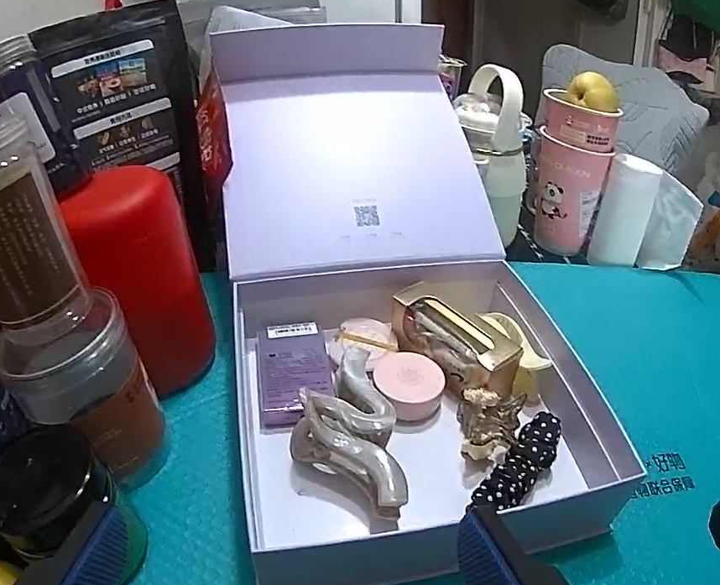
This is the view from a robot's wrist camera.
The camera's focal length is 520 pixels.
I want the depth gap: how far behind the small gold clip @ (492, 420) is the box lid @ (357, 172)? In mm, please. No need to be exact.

It's 107 mm deeper.

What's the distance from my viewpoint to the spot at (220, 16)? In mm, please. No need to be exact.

Somewhere near 573 mm.

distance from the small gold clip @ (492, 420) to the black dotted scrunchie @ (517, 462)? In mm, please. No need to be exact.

Roughly 37 mm in a straight line.

